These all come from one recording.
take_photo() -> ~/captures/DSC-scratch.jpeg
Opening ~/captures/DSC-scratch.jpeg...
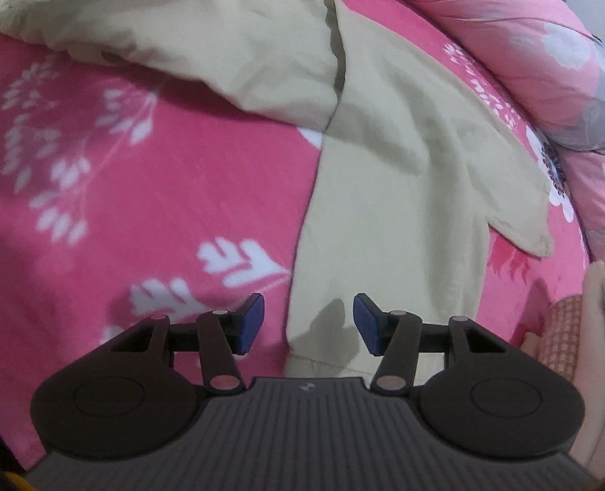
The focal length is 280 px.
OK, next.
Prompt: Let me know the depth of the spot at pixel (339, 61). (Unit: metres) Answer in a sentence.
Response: The z-distance from the camera to the spot at pixel (339, 61) is 0.231 m.

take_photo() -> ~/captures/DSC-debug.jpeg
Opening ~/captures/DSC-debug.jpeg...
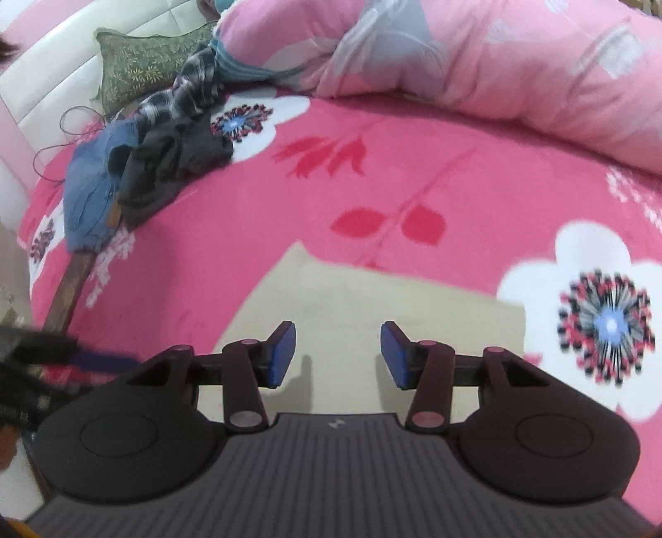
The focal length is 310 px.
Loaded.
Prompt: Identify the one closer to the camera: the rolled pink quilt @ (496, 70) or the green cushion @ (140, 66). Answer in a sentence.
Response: For the rolled pink quilt @ (496, 70) versus the green cushion @ (140, 66), closer to the camera is the rolled pink quilt.

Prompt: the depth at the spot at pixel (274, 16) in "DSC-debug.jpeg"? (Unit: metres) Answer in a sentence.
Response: From where the picture was taken, the spot at pixel (274, 16) in "DSC-debug.jpeg" is about 0.367 m away.

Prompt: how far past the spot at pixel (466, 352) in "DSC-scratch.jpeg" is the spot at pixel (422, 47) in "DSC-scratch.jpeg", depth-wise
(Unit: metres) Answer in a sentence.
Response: Relative to the camera, the spot at pixel (422, 47) in "DSC-scratch.jpeg" is deeper than the spot at pixel (466, 352) in "DSC-scratch.jpeg" by 0.224 m.

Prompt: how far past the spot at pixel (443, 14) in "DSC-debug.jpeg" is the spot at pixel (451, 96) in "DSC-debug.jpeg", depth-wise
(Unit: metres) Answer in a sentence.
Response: From the viewpoint, the spot at pixel (451, 96) in "DSC-debug.jpeg" is farther than the spot at pixel (443, 14) in "DSC-debug.jpeg" by approximately 0.085 m.

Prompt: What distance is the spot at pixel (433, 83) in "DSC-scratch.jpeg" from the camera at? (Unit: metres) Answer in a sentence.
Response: The picture puts the spot at pixel (433, 83) in "DSC-scratch.jpeg" at a depth of 0.270 m.

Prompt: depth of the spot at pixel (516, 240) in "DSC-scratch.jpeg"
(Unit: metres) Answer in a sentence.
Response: The range from the camera to the spot at pixel (516, 240) in "DSC-scratch.jpeg" is 0.279 m.

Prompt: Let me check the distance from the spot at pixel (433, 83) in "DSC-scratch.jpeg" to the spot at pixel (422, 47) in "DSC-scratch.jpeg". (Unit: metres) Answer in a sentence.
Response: Between the spot at pixel (433, 83) in "DSC-scratch.jpeg" and the spot at pixel (422, 47) in "DSC-scratch.jpeg", the distance is 0.086 m.

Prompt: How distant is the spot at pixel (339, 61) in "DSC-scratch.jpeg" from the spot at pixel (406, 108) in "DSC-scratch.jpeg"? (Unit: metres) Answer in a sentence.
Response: The distance separating the spot at pixel (406, 108) in "DSC-scratch.jpeg" and the spot at pixel (339, 61) in "DSC-scratch.jpeg" is roughly 0.082 m.

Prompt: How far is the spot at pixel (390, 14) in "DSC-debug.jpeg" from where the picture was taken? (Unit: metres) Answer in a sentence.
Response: The range from the camera to the spot at pixel (390, 14) in "DSC-debug.jpeg" is 0.308 m.

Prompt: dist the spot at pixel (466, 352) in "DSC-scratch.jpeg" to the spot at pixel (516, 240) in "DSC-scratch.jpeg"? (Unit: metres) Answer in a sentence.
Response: Going straight from the spot at pixel (466, 352) in "DSC-scratch.jpeg" to the spot at pixel (516, 240) in "DSC-scratch.jpeg" covers 0.302 m.

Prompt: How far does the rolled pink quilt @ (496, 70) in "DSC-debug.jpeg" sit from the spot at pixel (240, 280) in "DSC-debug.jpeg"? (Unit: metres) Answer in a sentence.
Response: The straight-line distance between the spot at pixel (240, 280) in "DSC-debug.jpeg" and the rolled pink quilt @ (496, 70) in "DSC-debug.jpeg" is 0.393 m.

